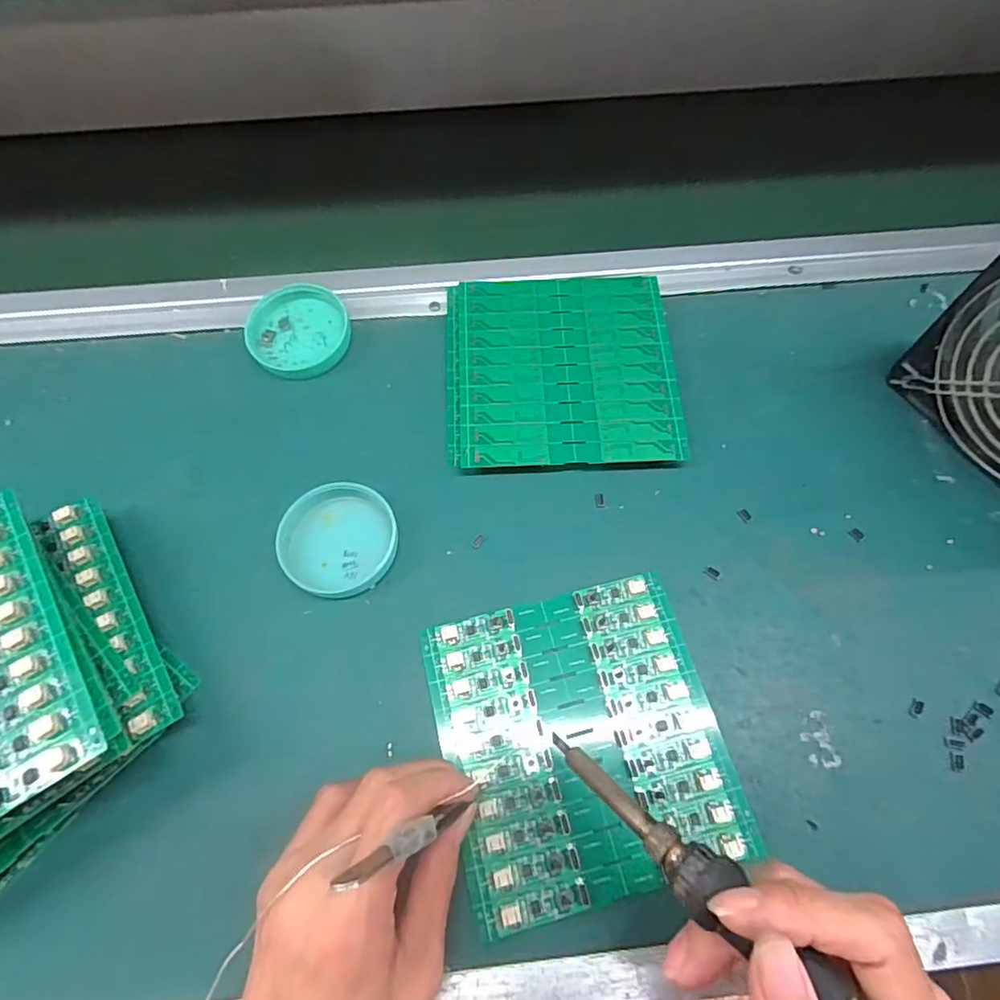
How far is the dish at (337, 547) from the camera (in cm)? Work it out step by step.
Edge pixels: (274, 539), (398, 539)
Real size ≈ 6.9 cm
Size in the image = 398 − 274 = 124 px
Focal length ≈ 570 px
Distance from the camera = focal length × real size / size in the image = 570 × 6.9 / 124 = 31.7 cm
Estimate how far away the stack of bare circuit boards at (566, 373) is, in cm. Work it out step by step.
Edge pixels: (446, 377), (676, 377)
Real size ≈ 14.8 cm
Size in the image = 676 − 446 = 230 px
Distance from the camera = focal length × real size / size in the image = 570 × 14.8 / 230 = 36.7 cm
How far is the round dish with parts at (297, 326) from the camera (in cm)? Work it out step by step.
Edge pixels: (243, 331), (351, 331)
Real size ≈ 7.2 cm
Size in the image = 351 − 243 = 108 px
Distance from the camera = focal length × real size / size in the image = 570 × 7.2 / 108 = 38.0 cm
